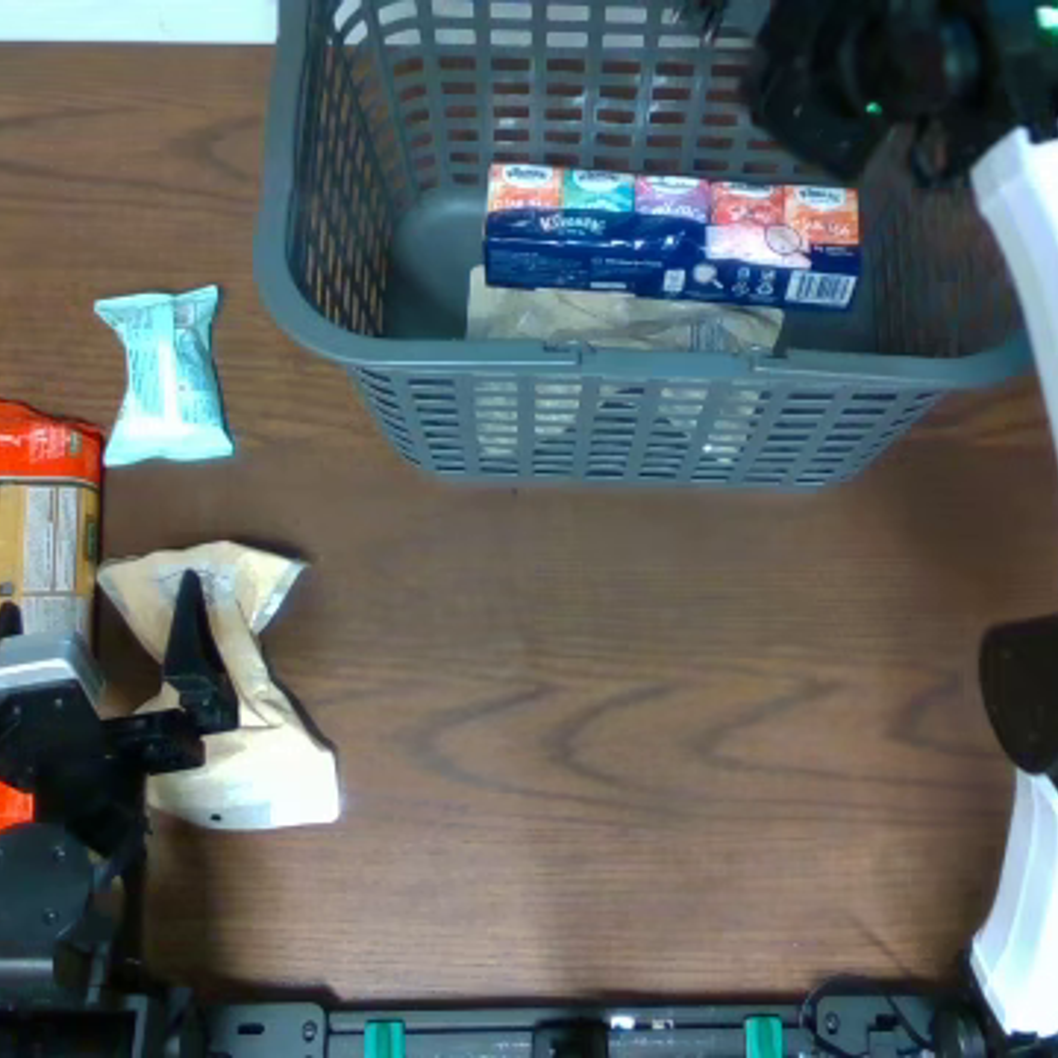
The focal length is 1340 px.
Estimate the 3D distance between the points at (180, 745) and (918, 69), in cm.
47.6
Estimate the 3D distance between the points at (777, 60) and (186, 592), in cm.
41.4
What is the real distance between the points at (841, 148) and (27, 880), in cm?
51.4
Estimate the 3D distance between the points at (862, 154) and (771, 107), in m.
0.058
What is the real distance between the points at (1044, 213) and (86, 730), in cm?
50.3
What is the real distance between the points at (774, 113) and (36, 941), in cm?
50.7
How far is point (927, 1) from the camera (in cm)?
57.8
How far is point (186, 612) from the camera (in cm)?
71.7
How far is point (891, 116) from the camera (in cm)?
61.5
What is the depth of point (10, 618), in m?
0.737
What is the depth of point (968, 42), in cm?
49.9
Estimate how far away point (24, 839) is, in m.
0.589
